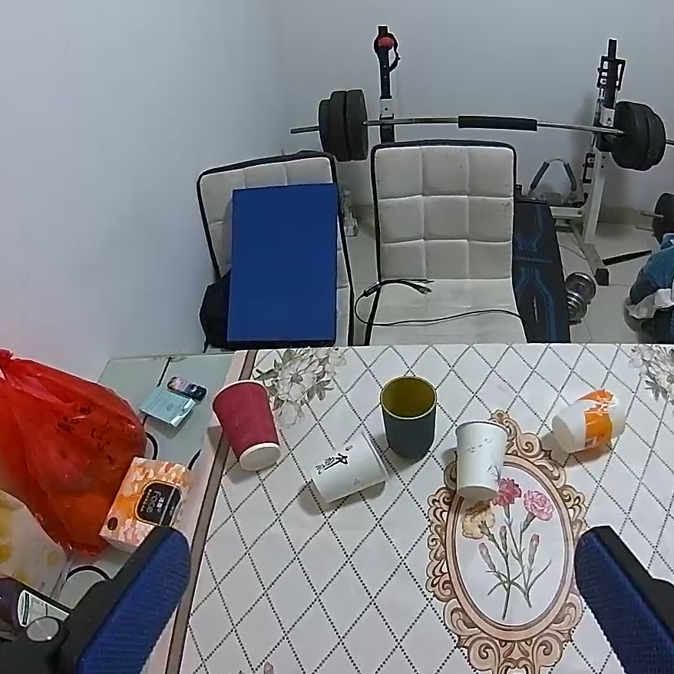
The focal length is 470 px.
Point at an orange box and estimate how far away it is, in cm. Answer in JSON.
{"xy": [147, 501], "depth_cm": 56.4}
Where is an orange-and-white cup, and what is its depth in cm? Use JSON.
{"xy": [591, 421], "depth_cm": 58.0}
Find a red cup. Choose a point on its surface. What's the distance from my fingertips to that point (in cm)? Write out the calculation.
Where the fingertips would meet: at (377, 512), depth ≈ 13.1 cm
Red cup: at (242, 404), depth ≈ 63.3 cm
Forward = object depth - fingertip depth = 63.3 - 13.1 = 50.2 cm
Right of the fingertips ≈ -18.9 cm
Down from the fingertips ≈ -1.4 cm
Distance = √(forward² + right² + down²) = √(50.2² + (-18.9)² + (-1.4)²) = 53.7 cm
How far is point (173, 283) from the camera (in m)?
1.090
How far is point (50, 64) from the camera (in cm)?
51.4
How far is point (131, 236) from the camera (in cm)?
89.1
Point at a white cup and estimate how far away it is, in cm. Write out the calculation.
Pixel: (480, 439)
Opposite edges: (481, 421), (481, 500)
Span in pixels = 500 - 421 = 79 px
Actual span ≈ 10.0 cm
Distance from the camera = focal length · actual span / span in pixels = 470 · 10.0 / 79 = 59.5 cm
